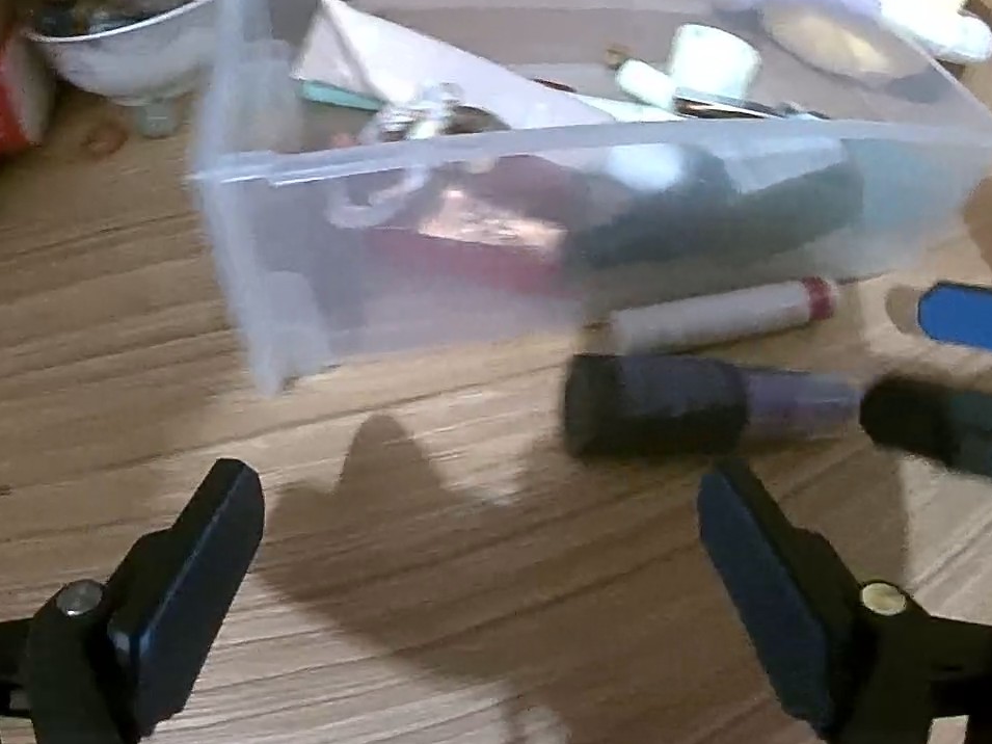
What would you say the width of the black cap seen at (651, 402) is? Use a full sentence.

Edge to edge, the black cap seen at (651, 402) spans 1.0 inches.

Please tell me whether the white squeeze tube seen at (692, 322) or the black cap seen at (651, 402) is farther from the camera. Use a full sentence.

In this photo, of the white squeeze tube seen at (692, 322) and the black cap seen at (651, 402), the more distant one is the white squeeze tube.

